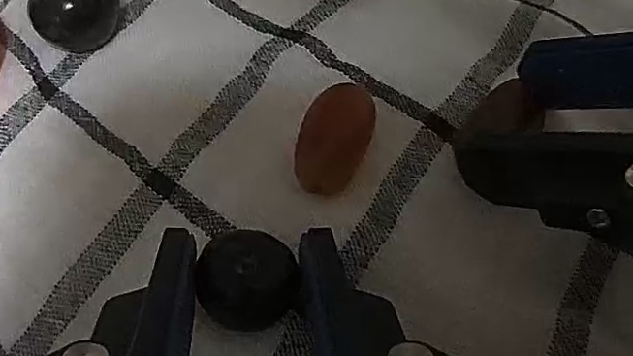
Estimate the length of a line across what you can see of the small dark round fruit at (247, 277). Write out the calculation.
Physical span ~ 2.2 cm
Opposite edges: (247, 229), (247, 332)
Apparent span = 332 - 229 = 103 px
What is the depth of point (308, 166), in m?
0.14
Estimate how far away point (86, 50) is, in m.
0.18
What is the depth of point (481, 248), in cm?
12.7
